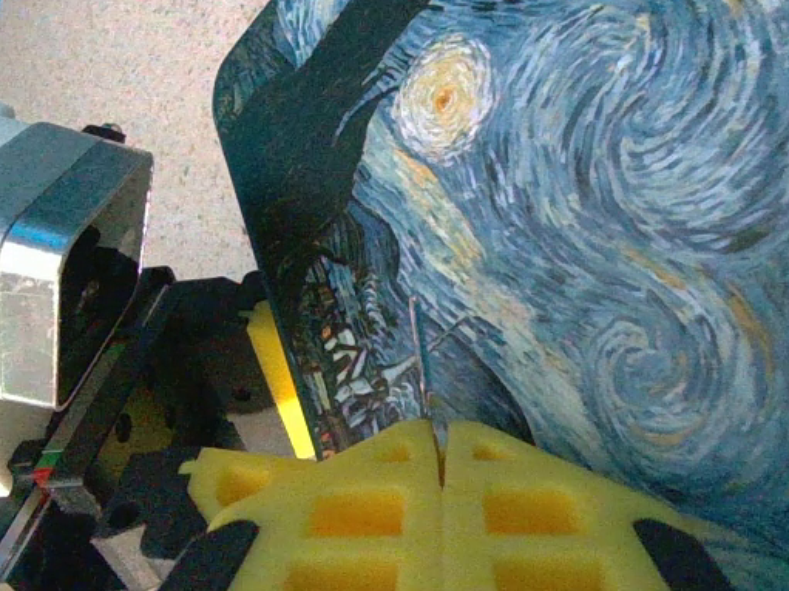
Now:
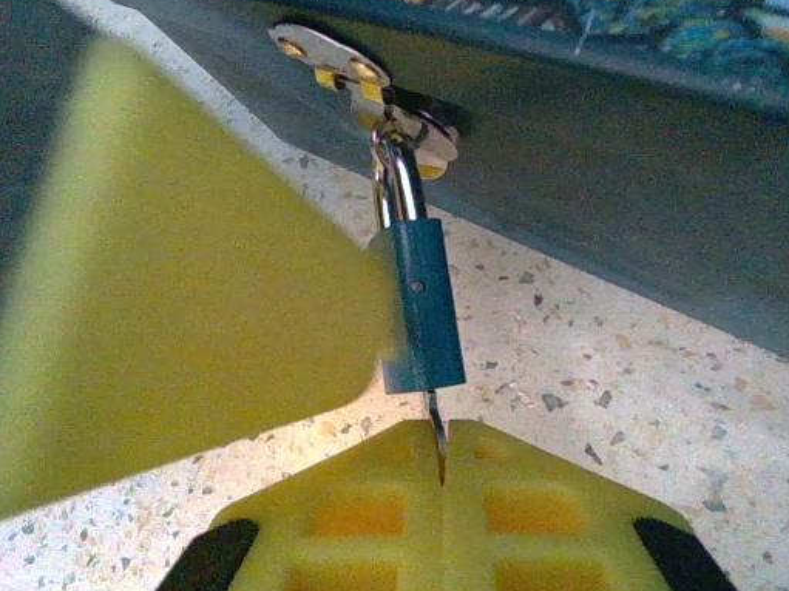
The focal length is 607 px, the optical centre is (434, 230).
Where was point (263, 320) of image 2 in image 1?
out of view
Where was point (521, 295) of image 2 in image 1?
hidden
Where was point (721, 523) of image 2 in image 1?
out of view
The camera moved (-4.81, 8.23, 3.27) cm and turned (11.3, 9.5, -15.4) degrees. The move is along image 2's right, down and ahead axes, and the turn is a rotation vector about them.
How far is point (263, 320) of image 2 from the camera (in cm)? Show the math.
Same point in image 1: out of view, so can't triangulate
Depth by eye ≈ 5.4 cm
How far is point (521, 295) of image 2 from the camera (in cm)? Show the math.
Same point in image 1: hidden, so can't triangulate
Depth by eye ≈ 12.9 cm
